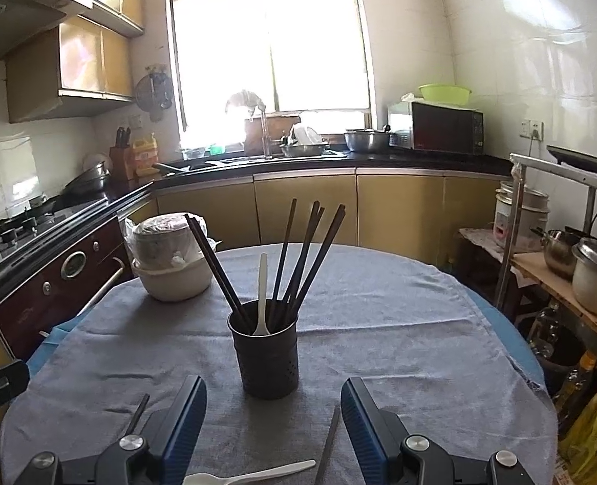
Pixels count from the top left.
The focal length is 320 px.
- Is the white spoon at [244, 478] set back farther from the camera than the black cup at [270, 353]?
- No
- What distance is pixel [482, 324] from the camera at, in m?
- It's roughly 0.462 m from the lens.
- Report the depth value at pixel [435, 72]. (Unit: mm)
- I'd estimate 1668 mm.
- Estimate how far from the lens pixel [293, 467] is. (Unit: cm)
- About 25.8 cm from the camera.
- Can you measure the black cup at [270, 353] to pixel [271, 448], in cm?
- approx 10.7 cm
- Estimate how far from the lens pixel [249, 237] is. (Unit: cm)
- 134.6 cm, roughly.
